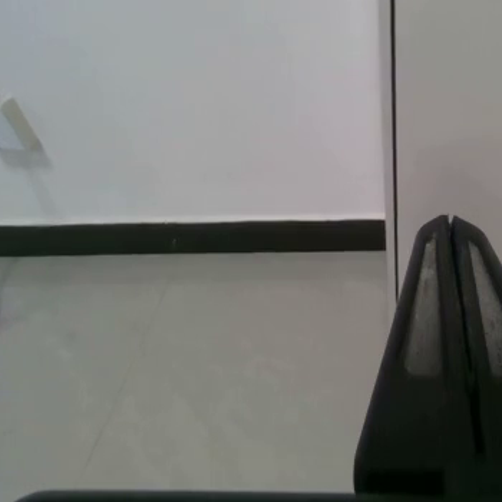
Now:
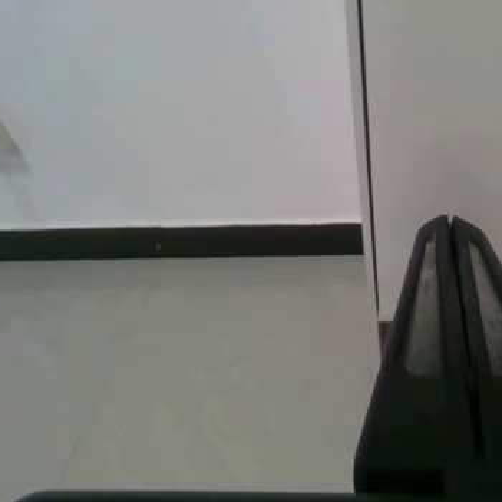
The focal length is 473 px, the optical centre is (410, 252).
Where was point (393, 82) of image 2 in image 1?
[419, 78]
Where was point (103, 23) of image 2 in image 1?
[126, 21]
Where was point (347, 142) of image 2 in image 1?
[363, 139]
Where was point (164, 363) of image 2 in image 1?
[182, 357]
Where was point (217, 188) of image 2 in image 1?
[233, 184]
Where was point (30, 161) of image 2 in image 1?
[51, 157]
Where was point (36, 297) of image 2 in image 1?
[55, 292]
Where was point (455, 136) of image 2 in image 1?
[477, 132]
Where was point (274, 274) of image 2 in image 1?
[289, 270]
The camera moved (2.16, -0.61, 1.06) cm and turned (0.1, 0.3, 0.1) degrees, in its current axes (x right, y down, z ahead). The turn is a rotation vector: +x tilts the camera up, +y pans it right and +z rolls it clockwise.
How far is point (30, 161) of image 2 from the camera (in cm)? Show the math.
Match in image 1: (51, 157)
Lens distortion: small
With the camera's turn undone = (51, 157) rotated by (-0.1, -0.3, -0.1) degrees = (47, 158)
Shift in x = 47 - 30 = 17 px
Pixels from centre = 47 - 410 = -363 px
Depth = (focal length · move right - pixels from centre · move ahead) / shift = (473 · 2.16 - (-363) · 1.06) / 17 = (1021.68 - (-384.78)) / 17 = 1406.46 / 17 = 82.7 cm
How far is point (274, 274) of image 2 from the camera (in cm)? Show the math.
Match in image 1: (289, 270)
Lens distortion: small
With the camera's turn undone = (289, 270) rotated by (-0.1, -0.3, -0.1) degrees = (286, 271)
Shift in x = 286 - 274 = 12 px
Pixels from centre = 286 - 410 = -124 px
Depth = (focal length · move right - pixels from centre · move ahead) / shift = (473 · 2.16 - (-124) · 1.06) / 12 = (1021.68 - (-131.44)) / 12 = 1153.12 / 12 = 96.1 cm
